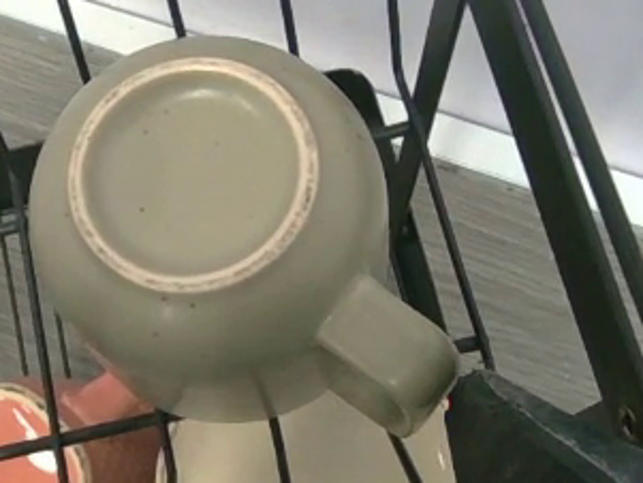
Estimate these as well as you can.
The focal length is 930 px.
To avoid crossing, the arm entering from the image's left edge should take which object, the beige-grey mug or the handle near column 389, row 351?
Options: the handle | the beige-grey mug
the beige-grey mug
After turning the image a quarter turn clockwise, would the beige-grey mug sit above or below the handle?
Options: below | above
above
